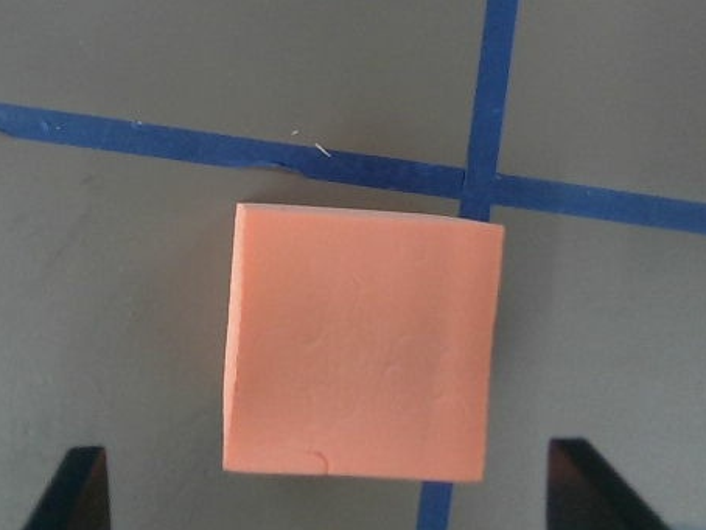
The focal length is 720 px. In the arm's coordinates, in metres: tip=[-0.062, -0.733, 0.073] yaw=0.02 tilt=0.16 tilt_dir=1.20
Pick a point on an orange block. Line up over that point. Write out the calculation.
Orange block: at (361, 314)
Where the gripper would land: (320, 452)
Offset right in the picture ≈ 0.011 m
Offset up in the picture ≈ 0.031 m
Picture right, in the arm's axes = (cos(yaw), sin(yaw)) = (cos(0.02), sin(0.02)) = (1.000, 0.020)
Picture up, in the arm's axes = (-sin(yaw), cos(yaw)) = (-0.020, 1.000)
Move = offset right * picture right + offset up * picture up = 0.011 * (1.000, 0.020) + 0.031 * (-0.020, 1.000) = (0.010, 0.031) m
New position = tip + move = (-0.062, -0.733) + (0.010, 0.031) = (-0.052, -0.702) m
Distance to move = sqrt(0.010^2 + 0.031^2) = 0.033 m
Already lined up (within 0.02 m)? 0.033 >= 0.02, so no
